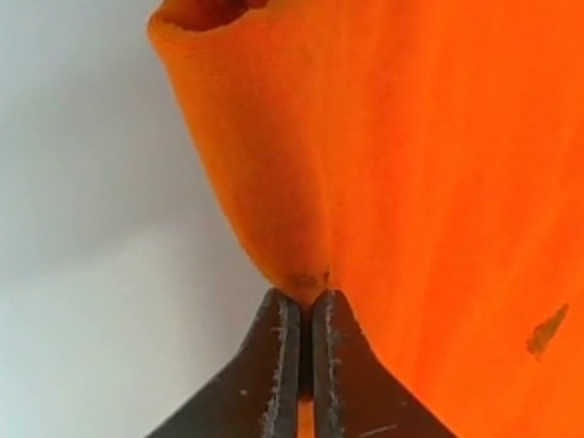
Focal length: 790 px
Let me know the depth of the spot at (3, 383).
About 0.198 metres
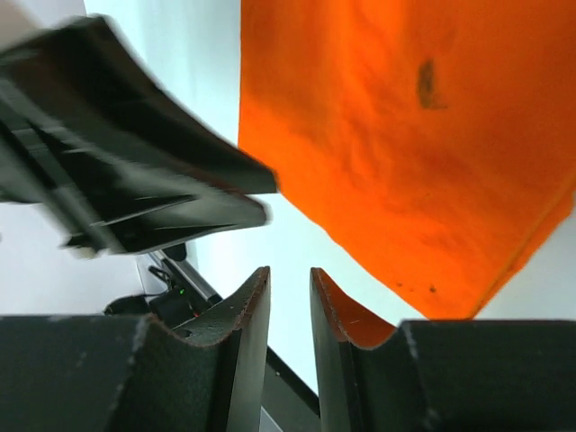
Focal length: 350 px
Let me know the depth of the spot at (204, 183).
About 0.171 metres
